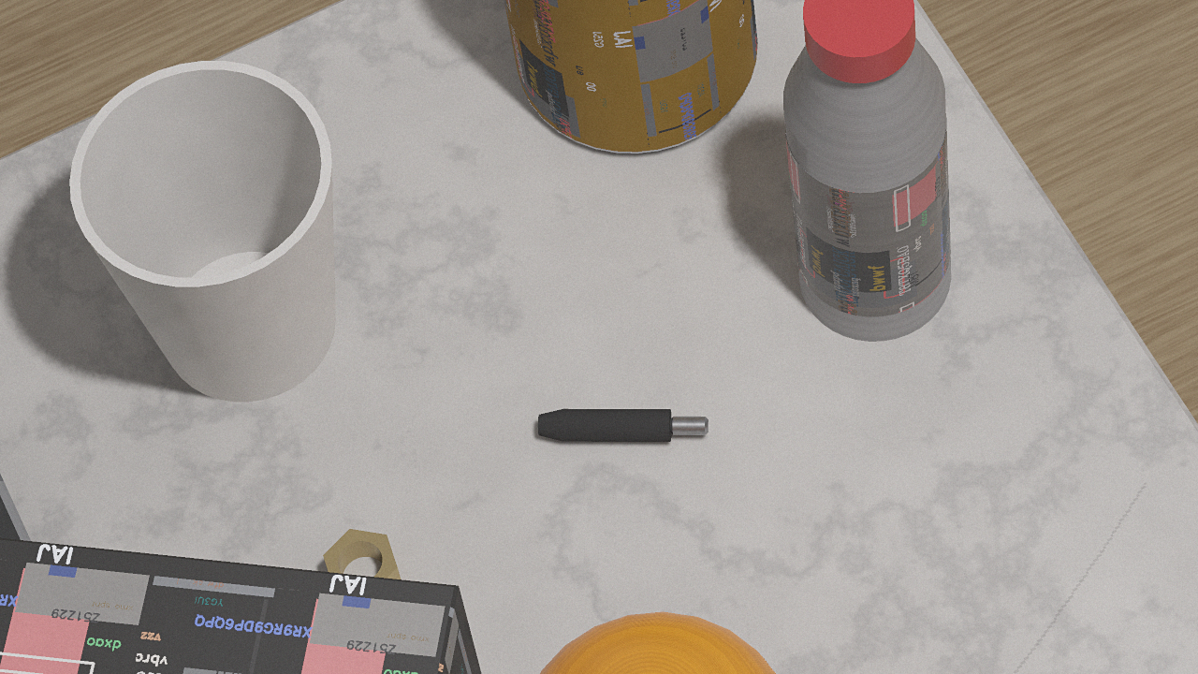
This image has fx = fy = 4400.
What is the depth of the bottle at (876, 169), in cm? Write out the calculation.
Real span ~ 4.4 cm
Edges: (789, 172), (947, 167)
Apparent span = sqrt((947 - 789)**2 + (172 - 167)**2) = 158 px
Depth = focal length * real span / apparent span = 4400 * 4.4 / 158 = 122.5 cm
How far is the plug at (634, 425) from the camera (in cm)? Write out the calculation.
Real span ~ 4.9 cm
Edges: (538, 425), (708, 425)
Apparent span = 708 - 538 = 170 px
Depth = focal length * real span / apparent span = 4400 * 4.9 / 170 = 126.8 cm
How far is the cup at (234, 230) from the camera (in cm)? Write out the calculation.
Real span ~ 7.0 cm
Edges: (85, 234), (332, 228)
Apparent span = sqrt((332 - 85)**2 + (234 - 228)**2) = 247 px
Depth = focal length * real span / apparent span = 4400 * 7.0 / 247 = 124.7 cm
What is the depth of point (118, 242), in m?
1.270
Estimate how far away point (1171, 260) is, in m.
1.988
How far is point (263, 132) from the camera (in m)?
1.273
